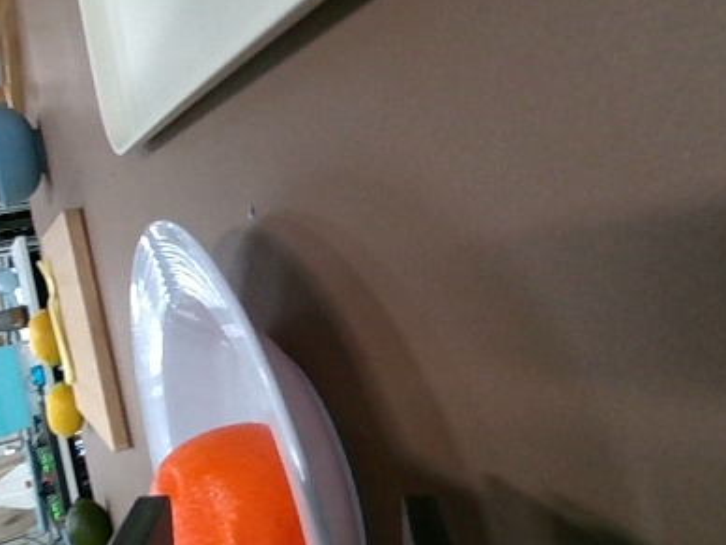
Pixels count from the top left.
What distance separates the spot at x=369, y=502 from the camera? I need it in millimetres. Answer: Approximately 232 mm
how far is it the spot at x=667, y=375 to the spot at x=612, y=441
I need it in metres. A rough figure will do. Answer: Approximately 0.02 m
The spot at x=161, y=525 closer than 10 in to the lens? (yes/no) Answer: Yes
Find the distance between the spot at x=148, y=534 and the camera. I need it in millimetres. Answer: Approximately 139 mm
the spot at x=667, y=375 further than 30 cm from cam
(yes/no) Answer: No
